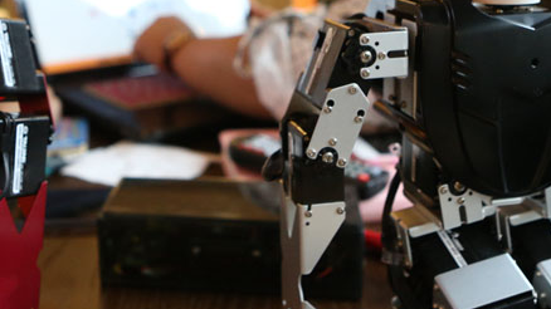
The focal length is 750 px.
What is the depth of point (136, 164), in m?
1.033
